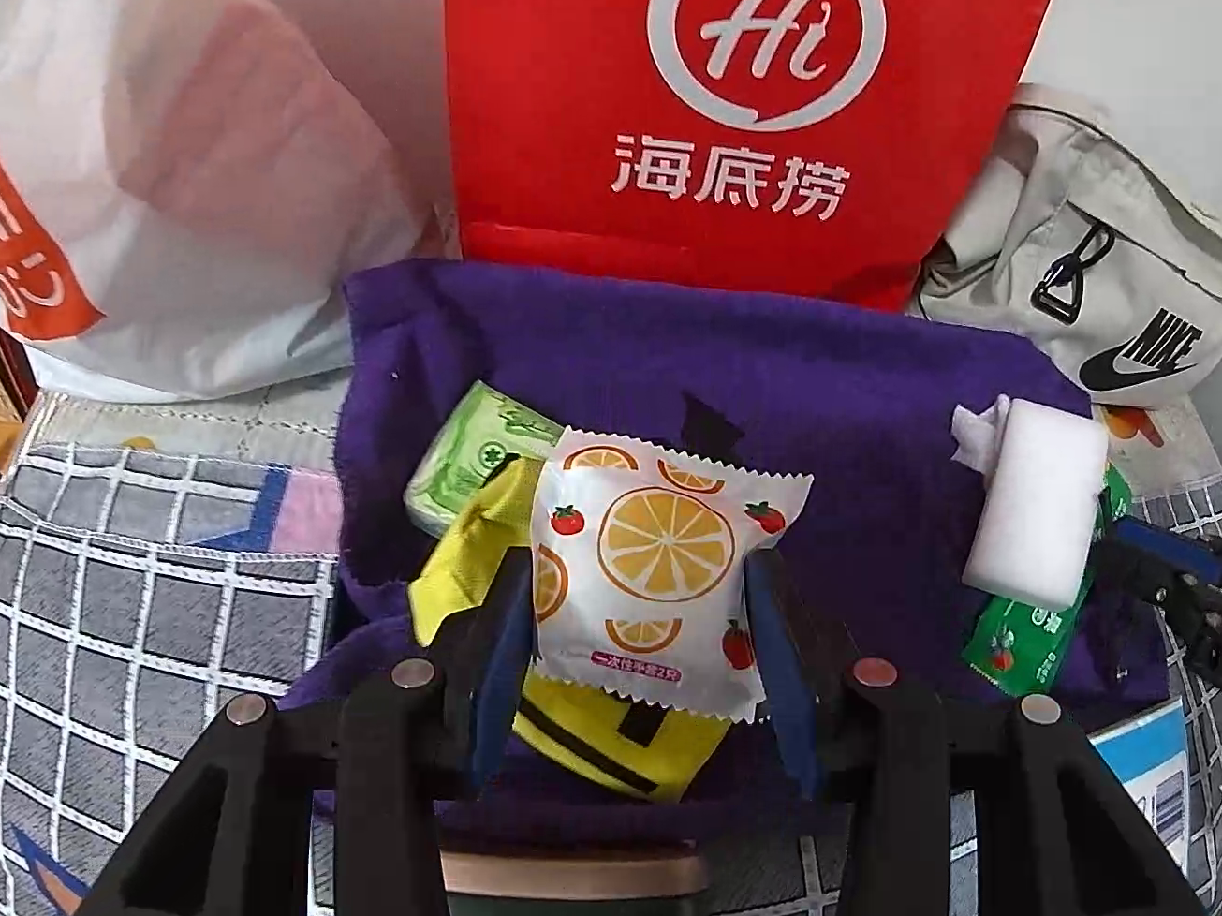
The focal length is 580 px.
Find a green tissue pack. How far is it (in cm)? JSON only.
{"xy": [483, 450], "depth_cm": 19.0}
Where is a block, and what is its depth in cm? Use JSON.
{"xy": [1036, 506], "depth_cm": 18.9}
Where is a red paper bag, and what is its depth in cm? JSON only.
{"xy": [744, 47], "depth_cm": 16.8}
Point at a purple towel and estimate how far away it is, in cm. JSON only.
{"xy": [838, 405], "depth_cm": 26.5}
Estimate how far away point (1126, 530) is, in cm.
18.1
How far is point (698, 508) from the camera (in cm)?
12.3
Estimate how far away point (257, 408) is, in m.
0.217
